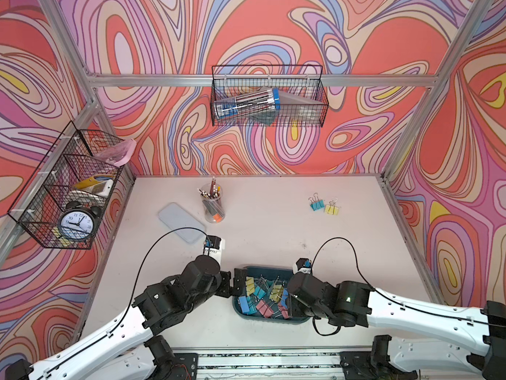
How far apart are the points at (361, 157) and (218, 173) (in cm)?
65.6
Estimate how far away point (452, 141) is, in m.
0.87
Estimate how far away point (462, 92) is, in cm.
83.2
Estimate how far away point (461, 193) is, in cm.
83.0
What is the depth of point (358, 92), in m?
0.97
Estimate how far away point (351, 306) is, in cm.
52.9
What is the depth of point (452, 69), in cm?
87.0
